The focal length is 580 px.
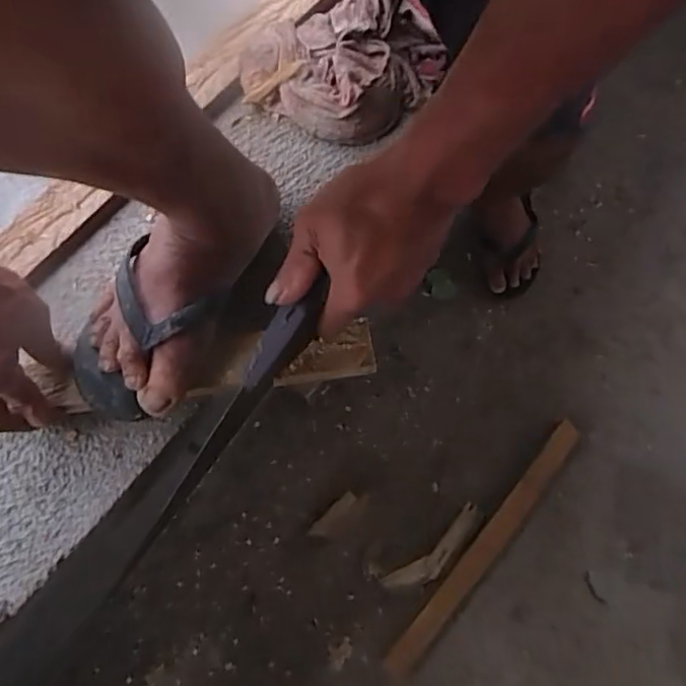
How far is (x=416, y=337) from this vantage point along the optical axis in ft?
3.312

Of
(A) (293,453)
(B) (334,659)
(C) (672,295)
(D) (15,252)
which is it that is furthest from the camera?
(C) (672,295)

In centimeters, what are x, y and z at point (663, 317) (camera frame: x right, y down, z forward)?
(56.2, -4.5, 101.7)

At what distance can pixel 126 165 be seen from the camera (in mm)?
311

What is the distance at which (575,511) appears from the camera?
0.893 meters

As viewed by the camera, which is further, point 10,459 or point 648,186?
point 648,186

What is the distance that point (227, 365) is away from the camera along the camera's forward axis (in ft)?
1.496

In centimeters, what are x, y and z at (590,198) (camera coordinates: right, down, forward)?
(47.2, -27.6, 110.7)

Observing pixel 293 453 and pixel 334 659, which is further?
pixel 293 453

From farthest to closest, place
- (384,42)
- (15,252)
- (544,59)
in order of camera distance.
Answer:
(384,42), (15,252), (544,59)

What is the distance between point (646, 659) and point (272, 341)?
0.781 meters

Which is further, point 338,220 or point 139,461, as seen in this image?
point 139,461

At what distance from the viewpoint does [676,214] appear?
1111 mm

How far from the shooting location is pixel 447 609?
85.0cm

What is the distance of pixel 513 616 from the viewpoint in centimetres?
83.4

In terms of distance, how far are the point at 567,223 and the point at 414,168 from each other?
2.859ft

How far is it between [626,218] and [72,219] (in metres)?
0.989

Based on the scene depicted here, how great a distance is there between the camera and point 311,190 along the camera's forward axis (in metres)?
0.547

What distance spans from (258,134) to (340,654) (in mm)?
701

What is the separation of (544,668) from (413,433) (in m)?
0.371

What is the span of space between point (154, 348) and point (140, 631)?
2.019 ft

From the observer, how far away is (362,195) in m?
0.329

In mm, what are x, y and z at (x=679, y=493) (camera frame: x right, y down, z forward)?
(515, 231, 887)
